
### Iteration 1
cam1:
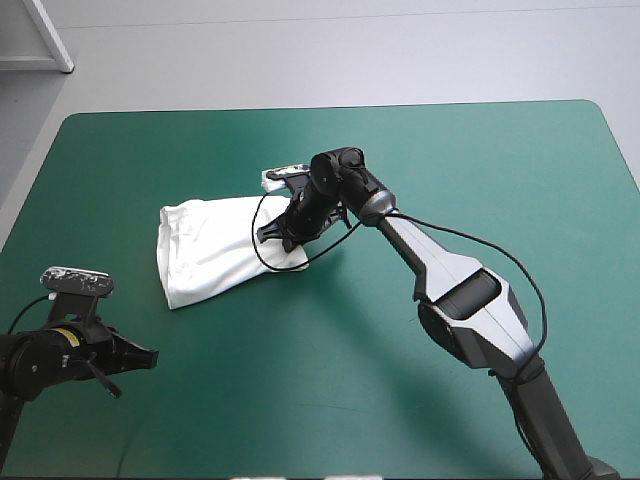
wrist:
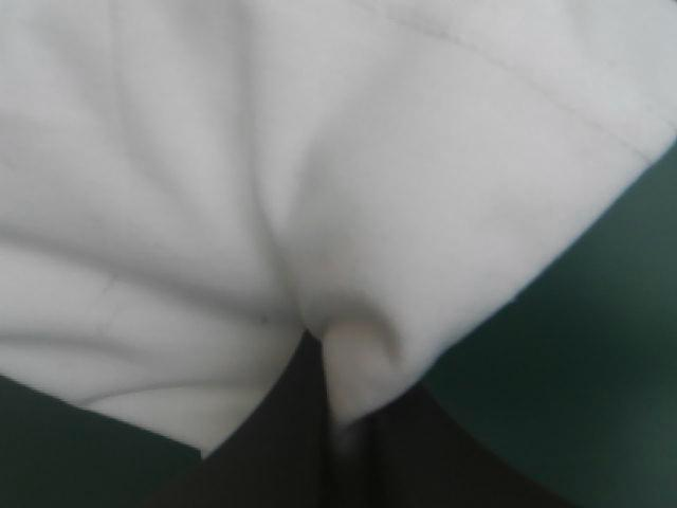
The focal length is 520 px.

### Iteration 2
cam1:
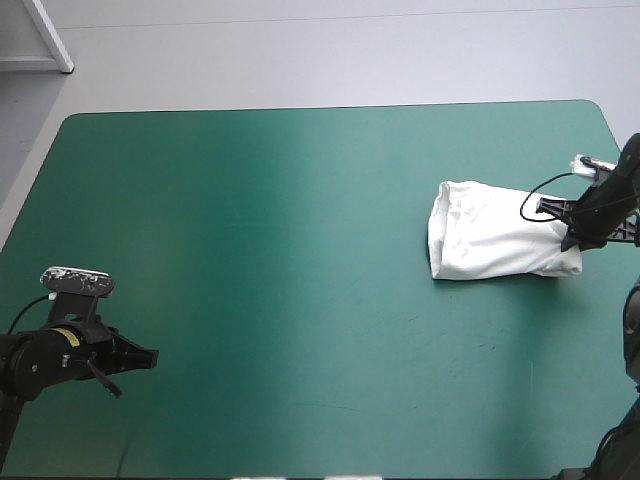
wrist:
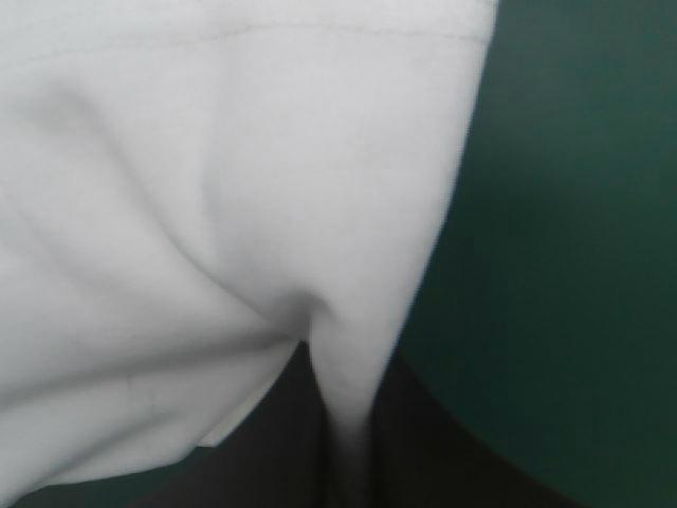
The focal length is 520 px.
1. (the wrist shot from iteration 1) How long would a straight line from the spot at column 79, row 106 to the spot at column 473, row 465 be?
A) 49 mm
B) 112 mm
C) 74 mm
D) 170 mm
B
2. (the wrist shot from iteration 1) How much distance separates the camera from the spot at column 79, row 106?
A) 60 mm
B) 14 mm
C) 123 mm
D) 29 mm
C
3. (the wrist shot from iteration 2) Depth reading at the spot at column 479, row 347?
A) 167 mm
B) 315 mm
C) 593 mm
A
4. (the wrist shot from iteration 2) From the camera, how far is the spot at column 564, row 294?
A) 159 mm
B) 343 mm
A
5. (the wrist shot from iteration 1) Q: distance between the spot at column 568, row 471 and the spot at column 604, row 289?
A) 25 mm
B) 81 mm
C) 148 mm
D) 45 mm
D
